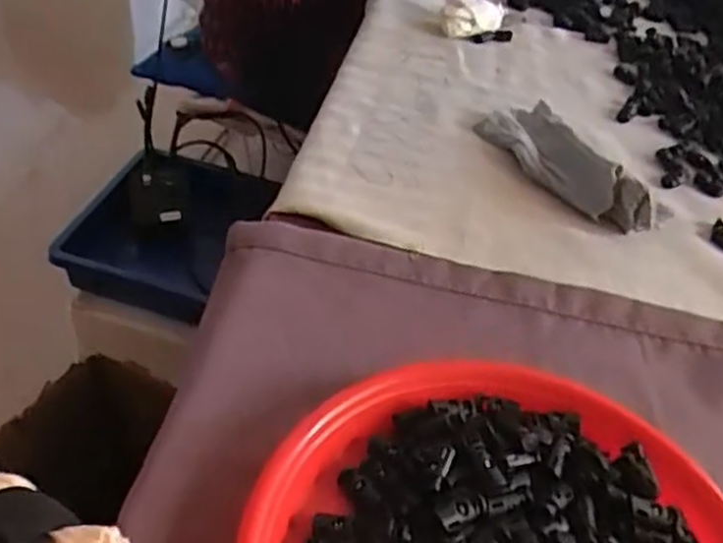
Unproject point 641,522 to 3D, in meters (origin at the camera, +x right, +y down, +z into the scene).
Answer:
(0.143, 0.128, 0.387)

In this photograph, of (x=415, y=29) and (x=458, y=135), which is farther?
(x=415, y=29)

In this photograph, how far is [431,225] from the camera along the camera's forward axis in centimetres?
58.0

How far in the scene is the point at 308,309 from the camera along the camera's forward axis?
0.511 meters

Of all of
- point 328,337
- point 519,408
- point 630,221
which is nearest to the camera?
point 519,408

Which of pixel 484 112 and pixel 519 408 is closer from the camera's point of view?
pixel 519 408

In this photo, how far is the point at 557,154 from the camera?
65.1 cm

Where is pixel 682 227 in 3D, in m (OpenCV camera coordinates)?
(0.257, -0.035, 0.611)

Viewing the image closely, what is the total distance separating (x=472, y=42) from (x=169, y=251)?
0.512 meters

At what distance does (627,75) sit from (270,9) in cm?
49.8

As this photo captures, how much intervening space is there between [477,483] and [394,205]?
0.260 meters

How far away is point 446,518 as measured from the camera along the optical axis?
374 mm

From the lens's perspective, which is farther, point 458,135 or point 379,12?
point 379,12

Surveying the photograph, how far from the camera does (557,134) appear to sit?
26.13 inches

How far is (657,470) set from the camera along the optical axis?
1.359ft

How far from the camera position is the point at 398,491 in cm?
39.8

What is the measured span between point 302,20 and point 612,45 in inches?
17.07

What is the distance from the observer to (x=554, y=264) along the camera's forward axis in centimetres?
56.9

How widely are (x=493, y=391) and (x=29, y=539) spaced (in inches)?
11.08

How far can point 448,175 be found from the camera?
2.083 feet

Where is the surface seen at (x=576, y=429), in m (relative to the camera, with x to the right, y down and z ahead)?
(0.122, 0.090, 0.432)

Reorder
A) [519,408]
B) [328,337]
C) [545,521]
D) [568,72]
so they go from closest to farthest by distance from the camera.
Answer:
[545,521] < [519,408] < [328,337] < [568,72]

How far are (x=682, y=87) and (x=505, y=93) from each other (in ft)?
0.580
